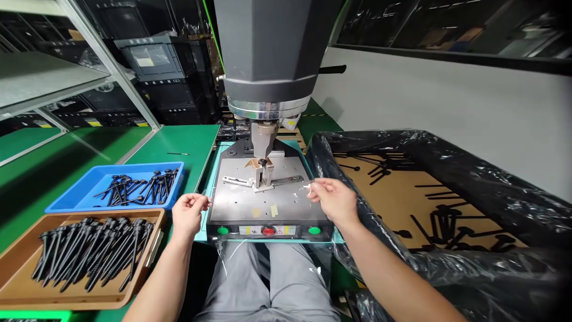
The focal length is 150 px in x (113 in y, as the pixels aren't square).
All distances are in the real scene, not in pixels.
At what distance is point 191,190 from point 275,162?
38.7cm

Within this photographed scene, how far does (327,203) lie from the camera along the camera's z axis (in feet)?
1.152

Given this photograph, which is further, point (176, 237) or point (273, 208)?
point (273, 208)

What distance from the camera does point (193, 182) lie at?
1.659ft

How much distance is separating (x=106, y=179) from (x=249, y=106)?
0.723 meters

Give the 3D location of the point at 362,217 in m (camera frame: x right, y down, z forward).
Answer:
(0.187, 0.194, 0.451)

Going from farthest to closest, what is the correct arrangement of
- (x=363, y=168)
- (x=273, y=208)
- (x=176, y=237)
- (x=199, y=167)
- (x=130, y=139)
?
(x=130, y=139) > (x=363, y=168) > (x=199, y=167) > (x=273, y=208) > (x=176, y=237)

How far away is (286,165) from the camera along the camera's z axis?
67.2cm

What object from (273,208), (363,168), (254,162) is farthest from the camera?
(363,168)

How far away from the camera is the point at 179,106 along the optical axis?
1102mm

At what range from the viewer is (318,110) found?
2891 millimetres

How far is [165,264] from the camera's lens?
22.8cm

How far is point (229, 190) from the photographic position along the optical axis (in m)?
0.506

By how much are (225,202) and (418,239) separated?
60.3 cm

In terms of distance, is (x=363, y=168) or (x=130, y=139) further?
(x=130, y=139)

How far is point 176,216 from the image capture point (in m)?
0.270

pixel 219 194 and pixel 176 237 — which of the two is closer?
pixel 176 237

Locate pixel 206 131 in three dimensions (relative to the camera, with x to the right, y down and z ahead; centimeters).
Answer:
(-47.6, -24.1, 79.7)

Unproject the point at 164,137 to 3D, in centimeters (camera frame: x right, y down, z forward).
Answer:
(-73.7, -19.9, 73.6)

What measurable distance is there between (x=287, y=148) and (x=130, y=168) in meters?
0.732

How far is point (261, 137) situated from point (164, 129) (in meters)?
0.913

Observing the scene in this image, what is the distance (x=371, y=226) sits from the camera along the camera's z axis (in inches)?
17.00

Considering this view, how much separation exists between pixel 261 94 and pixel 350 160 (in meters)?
0.724
